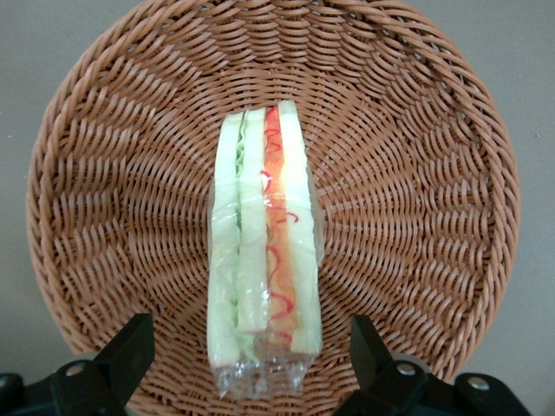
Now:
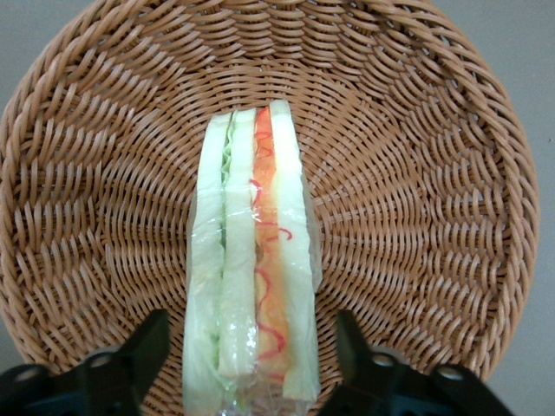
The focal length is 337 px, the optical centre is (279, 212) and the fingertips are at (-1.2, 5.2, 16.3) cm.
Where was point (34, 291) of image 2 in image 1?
[68, 272]
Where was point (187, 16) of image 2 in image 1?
[205, 26]
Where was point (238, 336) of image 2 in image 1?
[254, 298]
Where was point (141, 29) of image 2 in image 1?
[164, 38]
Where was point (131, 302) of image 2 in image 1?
[151, 284]
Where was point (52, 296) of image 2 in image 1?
[84, 277]
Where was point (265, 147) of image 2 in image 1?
[274, 143]
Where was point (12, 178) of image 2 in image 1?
[51, 171]
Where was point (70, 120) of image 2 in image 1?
[100, 119]
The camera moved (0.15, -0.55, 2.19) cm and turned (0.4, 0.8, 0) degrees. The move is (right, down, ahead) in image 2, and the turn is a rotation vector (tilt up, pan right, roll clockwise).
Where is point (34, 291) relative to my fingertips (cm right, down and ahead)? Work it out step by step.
Match in image 1: (68, 272)
Lens distortion: small
Corrected for the turn = (68, 272) rotated by (-0.4, -0.8, 0) degrees = (61, 275)
Parallax in x = 61 - 34 = 27 px
Pixels from centre = 61 - 279 = -218 px
Depth = (focal length * move right - pixels from centre * move ahead) / parallax = (337 * 0.15 - (-218) * 2.19) / 27 = (50.55 - (-477.42)) / 27 = 527.97 / 27 = 19.6 cm
Right of the camera ≈ -14.4 cm
Down from the camera ≈ 4.6 cm
Offset = (right, down, depth) - fingertips = (-14.4, 4.6, 19.6) - (-1.2, 5.2, 16.3) = (-13.2, -0.6, 3.3) cm
Between the fingers? no
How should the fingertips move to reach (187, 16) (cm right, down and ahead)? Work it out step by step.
Match in image 1: (205, 26)
Lens distortion: small
Corrected for the turn = (205, 26) rotated by (-0.4, -0.8, 0) degrees = (200, 28)
Parallax in x = 200 - 187 = 13 px
Pixels from centre = 200 - 279 = -79 px
Depth = (focal length * move right - pixels from centre * move ahead) / parallax = (337 * 0.15 - (-79) * 2.19) / 13 = (50.55 - (-173.01)) / 13 = 223.56 / 13 = 17.2 cm
Right of the camera = (x - centre x) * depth / focal length = (187 - 279) * 17.2 / 337 = -4.7 cm
Down from the camera = (y - centre y) * depth / focal length = (16 - 212) * 17.2 / 337 = -10.0 cm
Offset = (right, down, depth) - fingertips = (-4.7, -10.0, 17.2) - (-1.2, 5.2, 16.3) = (-3.5, -15.2, 0.9) cm
Between the fingers? no
